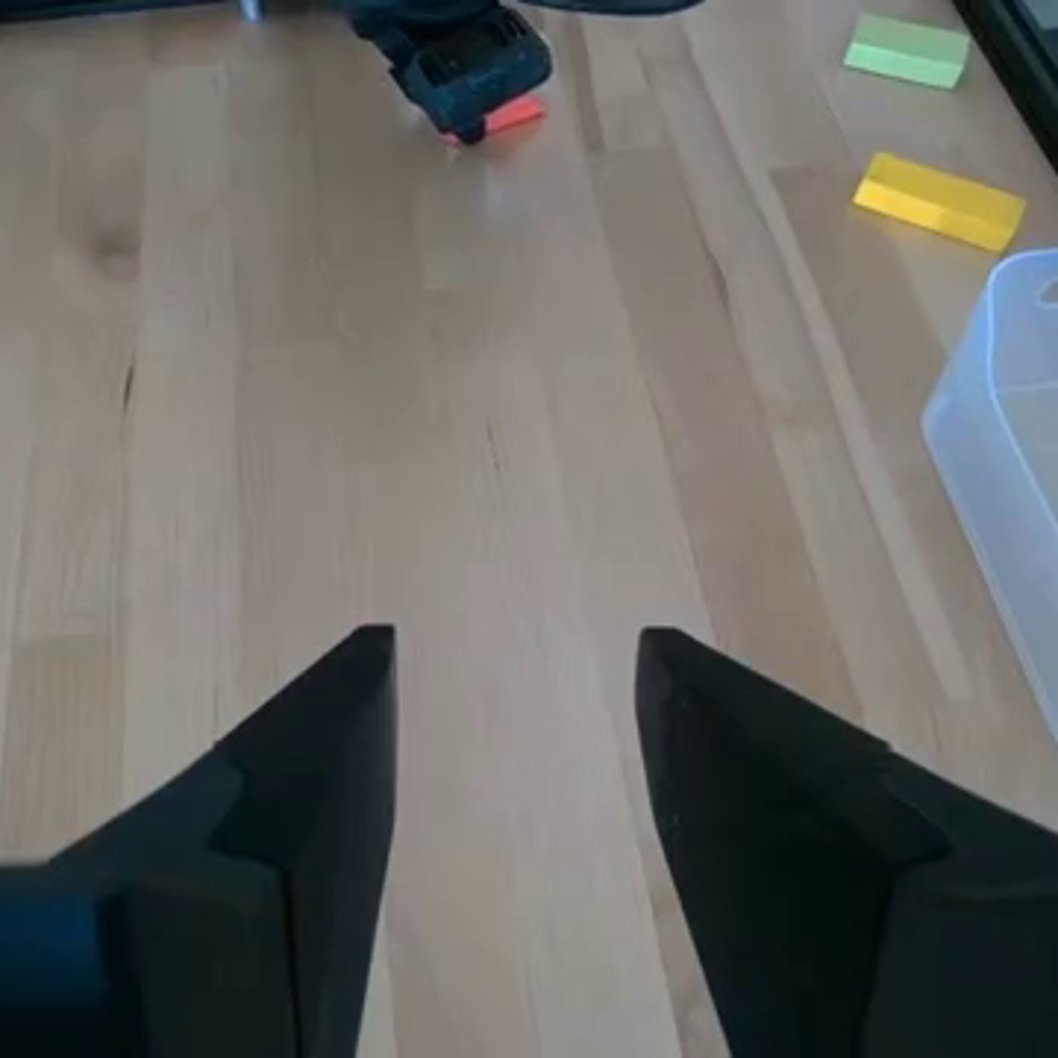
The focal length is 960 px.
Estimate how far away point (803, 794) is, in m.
0.070
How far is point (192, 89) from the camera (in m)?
0.541
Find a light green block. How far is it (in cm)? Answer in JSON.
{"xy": [915, 54], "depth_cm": 52.1}
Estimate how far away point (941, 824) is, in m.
0.064
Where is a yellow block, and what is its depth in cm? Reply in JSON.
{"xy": [924, 195], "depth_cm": 47.1}
